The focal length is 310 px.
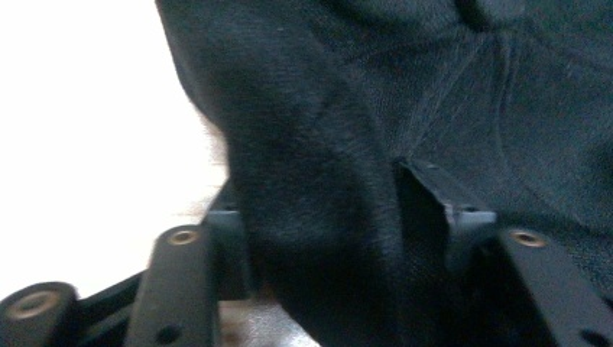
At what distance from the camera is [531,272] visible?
60 mm

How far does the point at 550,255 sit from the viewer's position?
64 mm

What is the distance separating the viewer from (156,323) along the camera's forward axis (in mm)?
51

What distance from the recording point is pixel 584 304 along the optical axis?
54mm

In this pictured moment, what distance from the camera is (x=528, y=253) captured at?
0.06 m

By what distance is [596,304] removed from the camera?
0.05 metres
